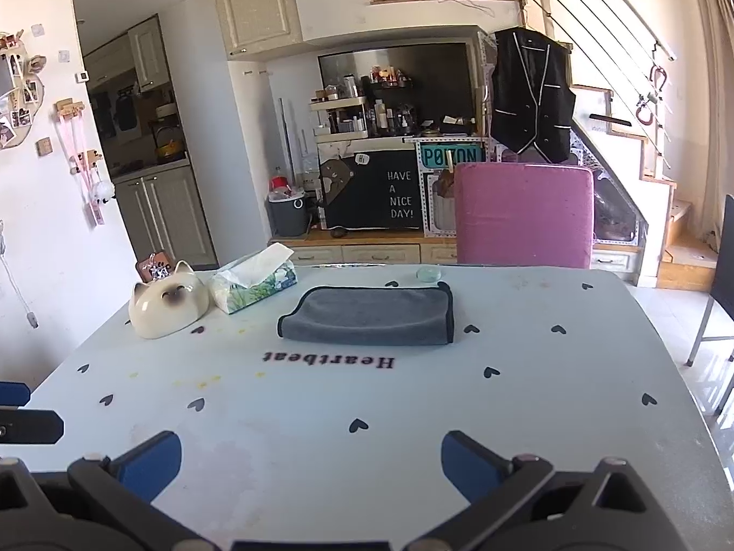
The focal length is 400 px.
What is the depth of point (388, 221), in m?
2.341
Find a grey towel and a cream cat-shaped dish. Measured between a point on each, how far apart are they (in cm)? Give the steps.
Grey towel: at (328, 314), depth: about 74.0 cm
Cream cat-shaped dish: at (163, 307), depth: about 76.4 cm
Difference in the image plane: about 32.7 cm
Depth difference = 76.4 - 74.0 = 2.4 cm
Total distance = sqrt(difference in the image plane^2 + depth difference^2) = sqrt(32.7^2 + 2.4^2) = 32.8 cm
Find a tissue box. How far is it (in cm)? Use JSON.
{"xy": [232, 297], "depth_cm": 79.7}
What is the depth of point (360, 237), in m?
2.430
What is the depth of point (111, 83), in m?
2.408
